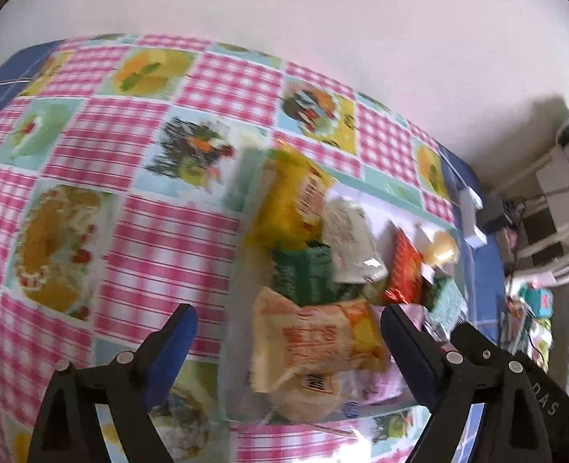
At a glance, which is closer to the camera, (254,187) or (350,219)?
(254,187)

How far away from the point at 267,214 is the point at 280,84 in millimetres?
222

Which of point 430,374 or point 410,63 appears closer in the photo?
point 430,374

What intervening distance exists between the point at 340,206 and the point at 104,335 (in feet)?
0.799

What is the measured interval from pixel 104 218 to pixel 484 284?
0.556 metres

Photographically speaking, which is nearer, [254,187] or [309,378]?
[309,378]

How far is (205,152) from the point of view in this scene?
0.230m

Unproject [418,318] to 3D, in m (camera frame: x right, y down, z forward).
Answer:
(0.118, 0.076, 0.185)

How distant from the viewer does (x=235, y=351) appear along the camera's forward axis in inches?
6.06

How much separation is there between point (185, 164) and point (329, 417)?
0.241m

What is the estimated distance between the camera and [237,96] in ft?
0.886

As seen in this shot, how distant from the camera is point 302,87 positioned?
31.3 centimetres

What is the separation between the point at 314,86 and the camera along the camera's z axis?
1.059 feet

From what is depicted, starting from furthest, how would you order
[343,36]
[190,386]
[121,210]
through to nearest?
[343,36] → [121,210] → [190,386]

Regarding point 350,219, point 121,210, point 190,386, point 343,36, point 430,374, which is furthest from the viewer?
point 343,36

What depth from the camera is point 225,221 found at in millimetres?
211

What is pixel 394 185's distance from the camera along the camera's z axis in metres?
0.317

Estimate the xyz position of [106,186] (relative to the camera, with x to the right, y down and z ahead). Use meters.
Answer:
(-0.162, -0.042, 0.180)

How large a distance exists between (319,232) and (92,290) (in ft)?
0.632

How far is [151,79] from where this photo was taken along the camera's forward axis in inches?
9.33

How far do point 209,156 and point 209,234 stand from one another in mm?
82

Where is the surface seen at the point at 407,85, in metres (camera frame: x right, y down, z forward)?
(0.218, -0.264, 0.346)

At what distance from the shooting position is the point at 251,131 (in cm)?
25.9
